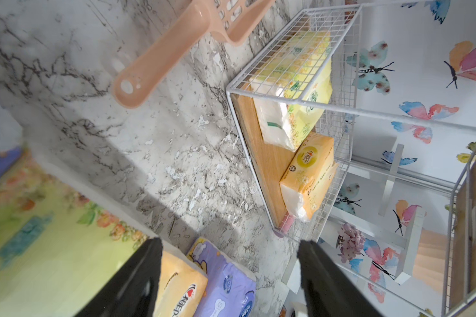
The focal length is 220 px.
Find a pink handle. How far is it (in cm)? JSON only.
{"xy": [135, 82], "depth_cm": 13.7}
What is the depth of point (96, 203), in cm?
10.7
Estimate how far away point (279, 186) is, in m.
0.363
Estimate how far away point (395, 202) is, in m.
0.708
